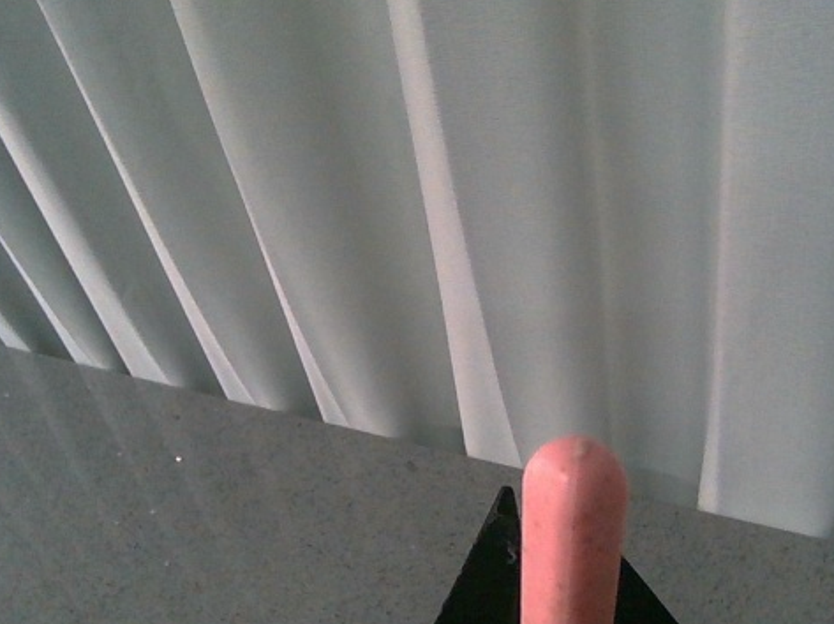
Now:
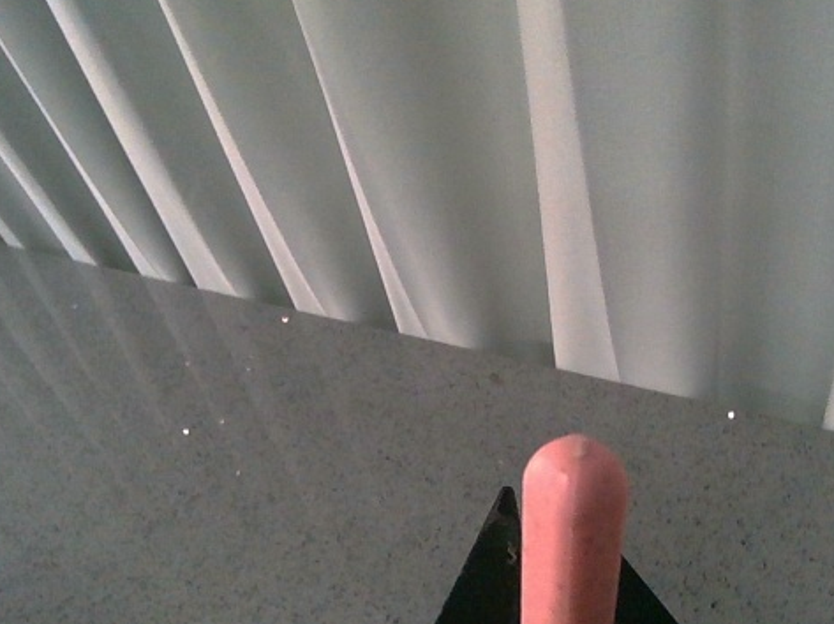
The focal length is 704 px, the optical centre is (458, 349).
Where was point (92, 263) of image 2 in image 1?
[26, 350]
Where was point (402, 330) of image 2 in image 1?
[327, 420]
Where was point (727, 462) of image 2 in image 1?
hidden
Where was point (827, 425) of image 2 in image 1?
[700, 507]
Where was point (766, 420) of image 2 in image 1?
[648, 503]
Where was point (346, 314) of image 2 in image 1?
[274, 404]
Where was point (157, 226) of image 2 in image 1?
[93, 317]
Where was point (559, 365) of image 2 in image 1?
[469, 453]
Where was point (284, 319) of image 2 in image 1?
[216, 409]
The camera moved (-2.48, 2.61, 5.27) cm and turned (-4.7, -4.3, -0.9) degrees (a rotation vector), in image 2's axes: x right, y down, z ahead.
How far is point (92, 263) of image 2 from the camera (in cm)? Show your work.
In image 1: (26, 350)
Lens distortion: small
With the camera's turn undone = (26, 350) rotated by (4.7, 4.3, 0.9) degrees = (95, 287)
Disparity in y = 287 - 263 = 24 px
Pixels from centre = 287 - 349 = -62 px
Depth = (focal length × move down - pixels from centre × move ahead) / disparity = (704 × 2.61 - (-62) × 5.27) / 24 = (1837.44 - (-326.74)) / 24 = 2164.18 / 24 = 90.2 cm
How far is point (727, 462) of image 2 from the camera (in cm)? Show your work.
In image 1: hidden, so can't triangulate
Depth ≈ 43.5 cm
